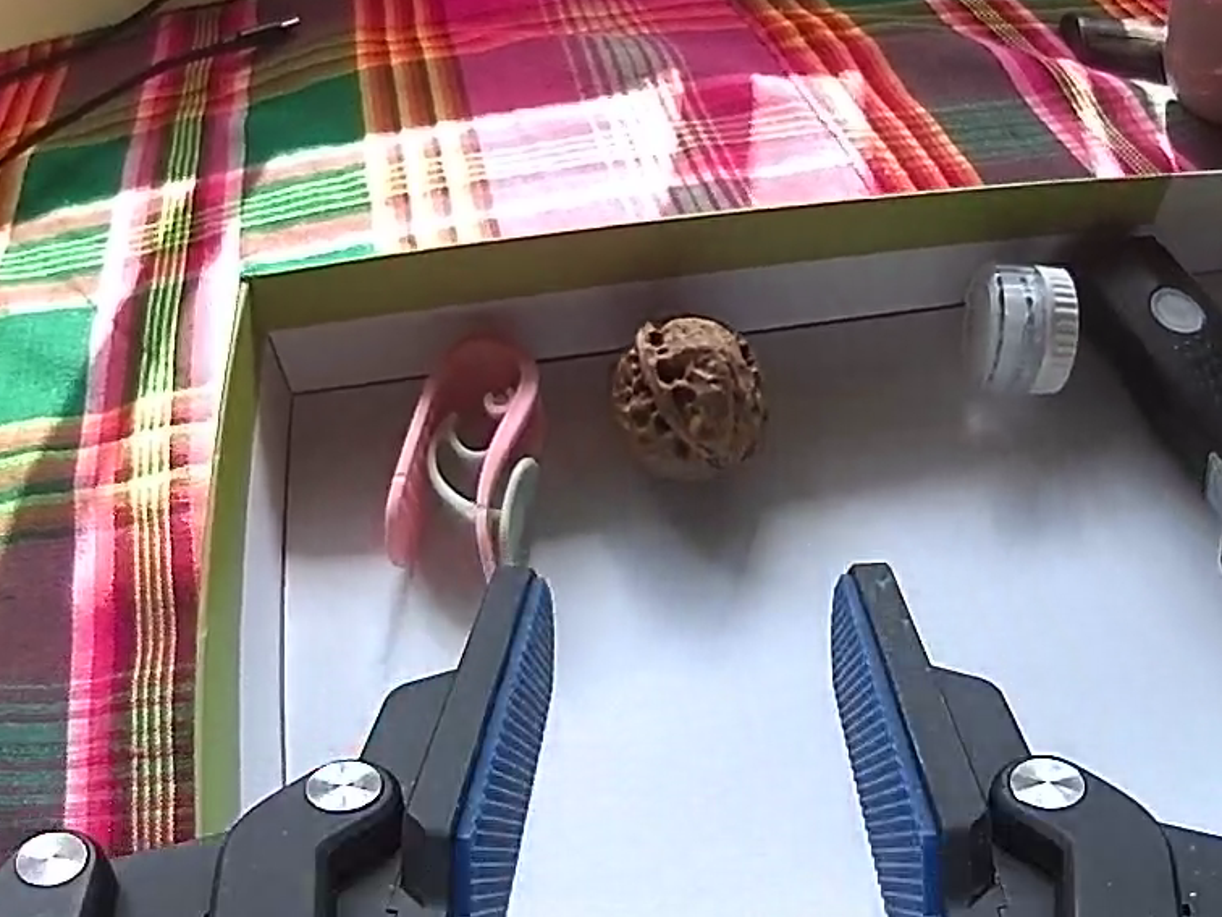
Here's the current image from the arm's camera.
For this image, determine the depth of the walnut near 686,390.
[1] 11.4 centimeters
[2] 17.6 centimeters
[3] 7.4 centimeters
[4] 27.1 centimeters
2

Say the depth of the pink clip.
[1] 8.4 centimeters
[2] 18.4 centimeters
2

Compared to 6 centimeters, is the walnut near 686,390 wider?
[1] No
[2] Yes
1

